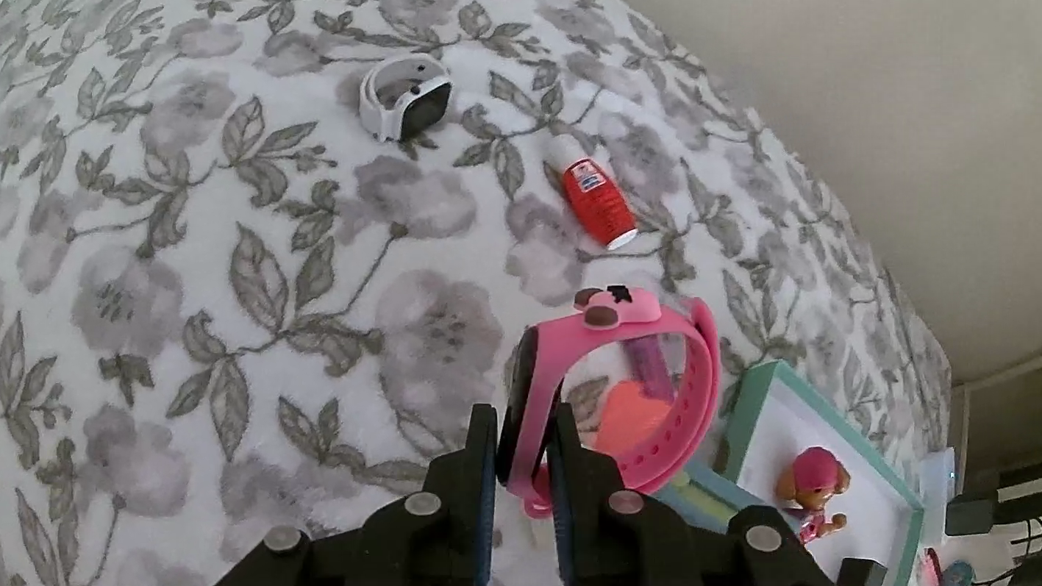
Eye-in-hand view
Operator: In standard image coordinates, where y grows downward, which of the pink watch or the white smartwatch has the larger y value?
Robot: The pink watch
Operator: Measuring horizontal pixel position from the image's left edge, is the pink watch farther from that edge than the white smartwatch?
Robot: Yes
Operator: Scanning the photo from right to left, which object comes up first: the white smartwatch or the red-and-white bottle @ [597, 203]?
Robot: The red-and-white bottle
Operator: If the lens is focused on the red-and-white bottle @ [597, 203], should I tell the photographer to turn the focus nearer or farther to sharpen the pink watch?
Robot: Nearer
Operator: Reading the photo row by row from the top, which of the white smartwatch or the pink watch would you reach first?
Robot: The white smartwatch
